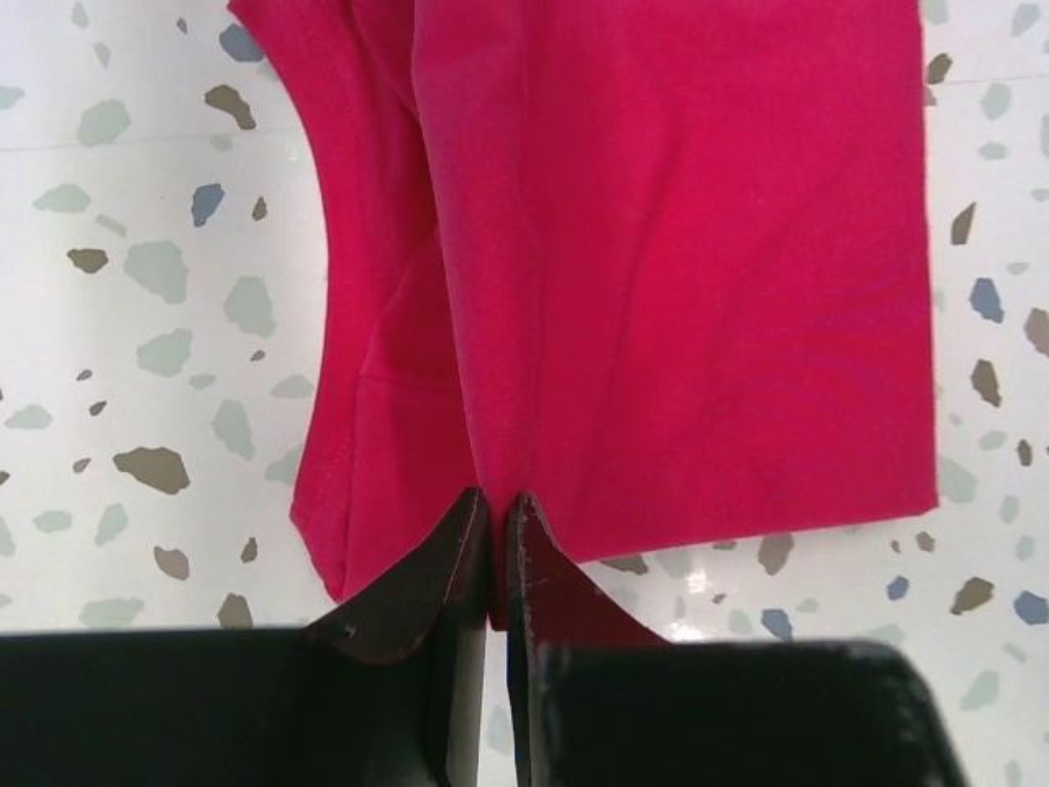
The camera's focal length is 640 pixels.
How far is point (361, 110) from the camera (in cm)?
21.5
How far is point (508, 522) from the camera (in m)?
0.122
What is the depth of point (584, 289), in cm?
21.6
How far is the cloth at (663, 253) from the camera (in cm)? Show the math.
Physical size: about 22.1 cm
Edge pixels: (327, 295), (925, 221)
Size in pixels = sqrt((925 - 327)^2 + (295 - 221)^2) = 603 px
Distance from the camera = focal length * physical size / size in pixels = 640 * 22.1 / 603 = 23.5 cm
